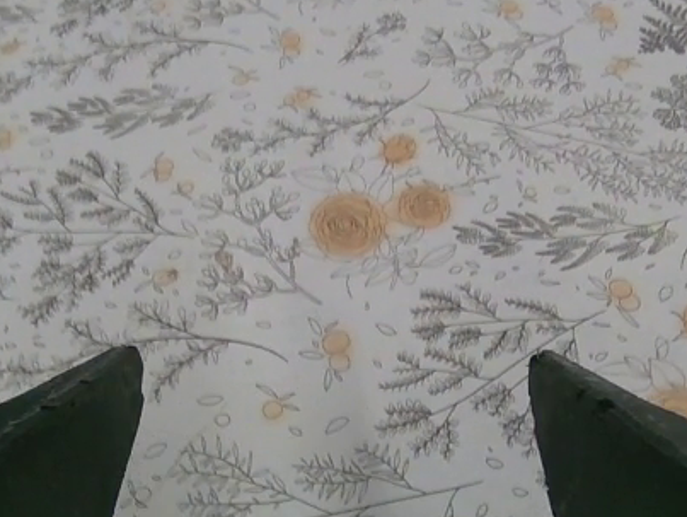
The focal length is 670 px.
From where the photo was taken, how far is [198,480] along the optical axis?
27.9cm

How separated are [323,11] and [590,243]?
22.1cm

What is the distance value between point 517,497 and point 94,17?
1.238 feet

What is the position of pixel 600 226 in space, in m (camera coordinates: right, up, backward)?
(0.130, 0.016, -0.337)

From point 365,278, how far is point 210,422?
0.327 feet

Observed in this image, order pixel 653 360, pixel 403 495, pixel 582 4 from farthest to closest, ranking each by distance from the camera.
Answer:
pixel 582 4 > pixel 653 360 > pixel 403 495

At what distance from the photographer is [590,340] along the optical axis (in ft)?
1.005

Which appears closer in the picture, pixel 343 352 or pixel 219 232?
pixel 343 352

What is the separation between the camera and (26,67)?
0.407 metres

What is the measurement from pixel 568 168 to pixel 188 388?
0.740ft

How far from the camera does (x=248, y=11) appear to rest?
1.399 feet

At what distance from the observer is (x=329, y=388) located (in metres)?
0.298

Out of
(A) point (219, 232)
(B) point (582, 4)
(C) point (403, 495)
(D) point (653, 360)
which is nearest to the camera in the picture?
(C) point (403, 495)

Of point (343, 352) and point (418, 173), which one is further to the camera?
point (418, 173)

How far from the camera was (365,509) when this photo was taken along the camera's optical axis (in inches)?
10.68

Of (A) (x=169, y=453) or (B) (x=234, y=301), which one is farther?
(B) (x=234, y=301)

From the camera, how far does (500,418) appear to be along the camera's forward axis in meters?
0.289

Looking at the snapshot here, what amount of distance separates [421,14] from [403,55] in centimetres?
3.8

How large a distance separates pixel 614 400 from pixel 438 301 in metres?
0.210

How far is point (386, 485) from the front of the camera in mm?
276

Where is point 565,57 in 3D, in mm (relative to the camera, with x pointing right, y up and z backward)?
(131, 119, -397)

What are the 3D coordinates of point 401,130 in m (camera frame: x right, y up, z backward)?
(0.032, 0.071, -0.373)

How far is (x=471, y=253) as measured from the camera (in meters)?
0.332
